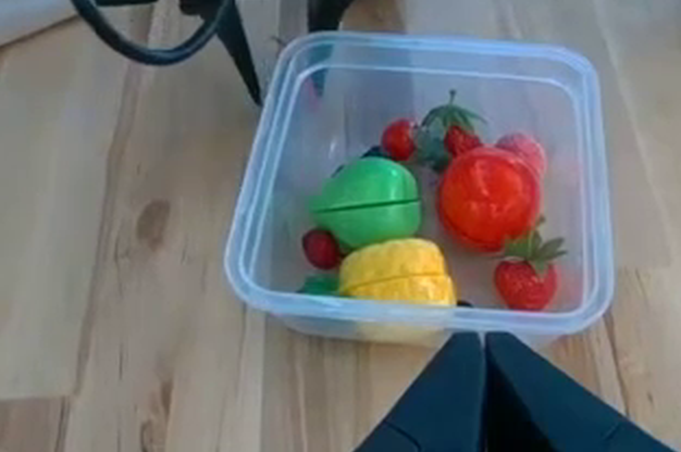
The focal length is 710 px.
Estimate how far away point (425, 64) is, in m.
0.393
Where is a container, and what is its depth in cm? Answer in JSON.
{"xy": [353, 79], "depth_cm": 39.9}
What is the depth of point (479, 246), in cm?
37.2
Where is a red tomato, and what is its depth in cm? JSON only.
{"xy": [488, 187], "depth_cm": 36.1}
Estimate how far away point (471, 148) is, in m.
0.380
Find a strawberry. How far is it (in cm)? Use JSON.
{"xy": [527, 274], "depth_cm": 35.7}
